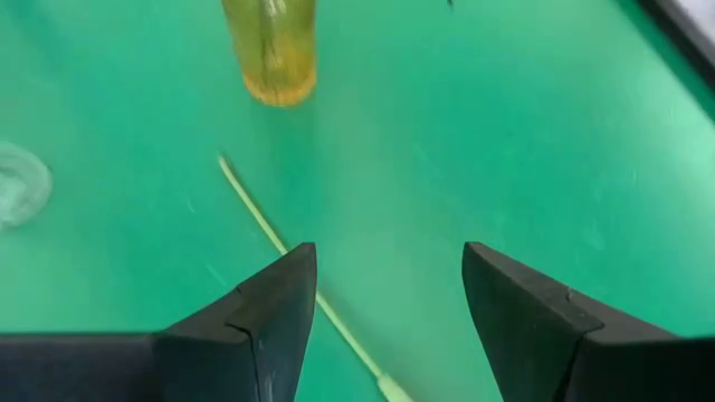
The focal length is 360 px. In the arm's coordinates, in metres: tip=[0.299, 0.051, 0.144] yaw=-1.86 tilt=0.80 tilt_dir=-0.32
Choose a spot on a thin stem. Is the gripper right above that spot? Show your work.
Thin stem: at (265, 225)
Where the gripper would land: (366, 320)
Gap right in the picture: about -0.074 m
Gap up in the picture: about 0.067 m
Picture right, in the arm's axes = (cos(yaw), sin(yaw)) = (cos(-1.86), sin(-1.86)) = (-0.285, -0.958)
Picture up, in the arm's axes = (-sin(yaw), cos(yaw)) = (0.958, -0.285)
Move = gap right * picture right + gap up * picture up = -0.074 * (-0.285, -0.958) + 0.067 * (0.958, -0.285) = (0.085, 0.052) m
Goal = tip + move = (0.299, 0.051) + (0.085, 0.052) = (0.384, 0.103) m
Length of the move = sqrt(0.085^2 + 0.052^2) = 0.100 m
Lined up (within 0.02 m)? 0.100 >= 0.02, so no
